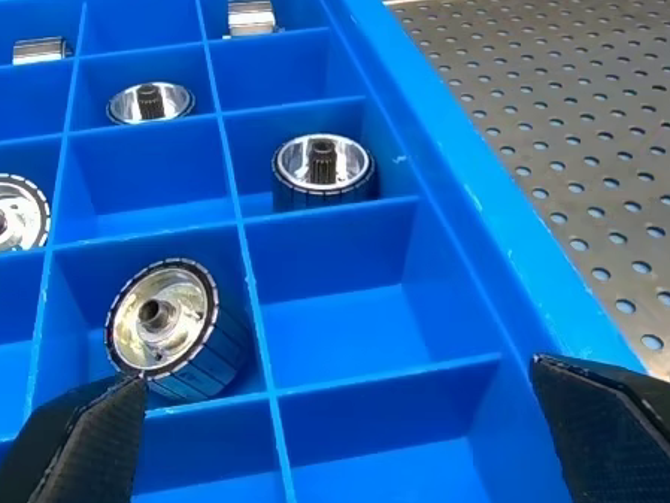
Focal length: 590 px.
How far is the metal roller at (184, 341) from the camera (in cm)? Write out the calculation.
Actual size ≈ 3.8 cm
Edges: (127, 284), (227, 384)
Size in the image = √((227 − 127)² + (384 − 284)²) = 141 px
Distance from the camera = focal length × actual size ÷ size in the image = 590 × 3.8 ÷ 141 = 15.9 cm
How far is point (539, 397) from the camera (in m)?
0.10
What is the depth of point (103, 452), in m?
0.08
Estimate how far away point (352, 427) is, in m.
0.13
